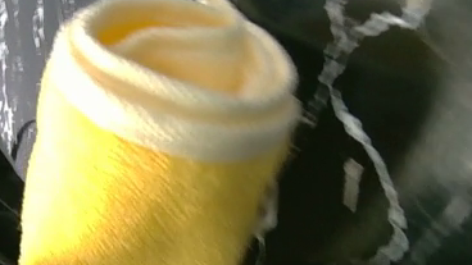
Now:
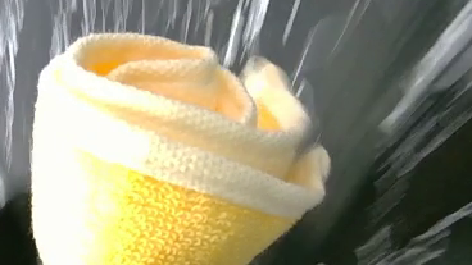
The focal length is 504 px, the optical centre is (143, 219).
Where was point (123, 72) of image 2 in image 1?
moved
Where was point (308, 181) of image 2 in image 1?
moved
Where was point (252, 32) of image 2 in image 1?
out of view
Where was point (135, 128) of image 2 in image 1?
moved
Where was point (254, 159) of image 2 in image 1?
moved
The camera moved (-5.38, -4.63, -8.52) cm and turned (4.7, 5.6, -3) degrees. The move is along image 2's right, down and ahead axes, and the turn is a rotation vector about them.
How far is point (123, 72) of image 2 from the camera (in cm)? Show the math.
Match in image 1: it moved, so can't triangulate
Depth by eye ≈ 10.4 cm
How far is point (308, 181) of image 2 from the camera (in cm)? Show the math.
Match in image 1: it moved, so can't triangulate
Depth by eye ≈ 9.1 cm
